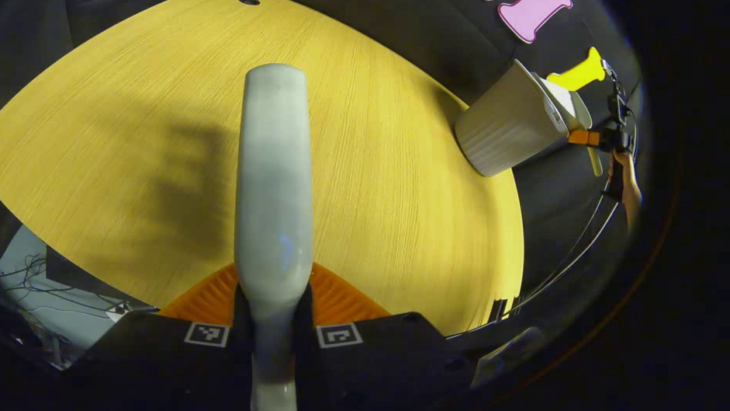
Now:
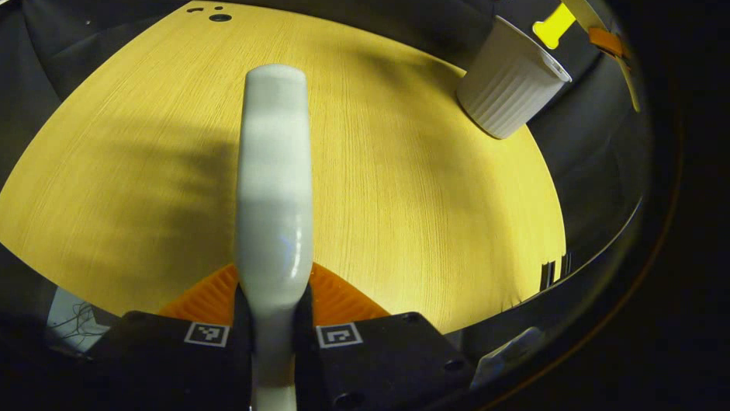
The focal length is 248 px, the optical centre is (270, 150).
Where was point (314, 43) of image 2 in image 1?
[332, 45]
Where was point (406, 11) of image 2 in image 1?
[428, 35]
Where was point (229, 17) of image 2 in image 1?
[257, 2]
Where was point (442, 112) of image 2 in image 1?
[437, 140]
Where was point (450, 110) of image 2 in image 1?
[445, 140]
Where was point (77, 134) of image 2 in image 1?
[82, 75]
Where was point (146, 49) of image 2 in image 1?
[170, 14]
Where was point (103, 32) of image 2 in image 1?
out of view
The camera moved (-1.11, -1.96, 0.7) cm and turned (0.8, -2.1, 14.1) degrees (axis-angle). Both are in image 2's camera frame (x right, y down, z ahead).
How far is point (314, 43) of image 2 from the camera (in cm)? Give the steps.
In image 1: (332, 45)
Lens distortion: too large to triangulate
Estimated depth ≈ 39.9 cm
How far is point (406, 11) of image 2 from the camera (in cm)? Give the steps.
In image 1: (428, 35)
Lens distortion: too large to triangulate
Estimated depth ≈ 38.3 cm
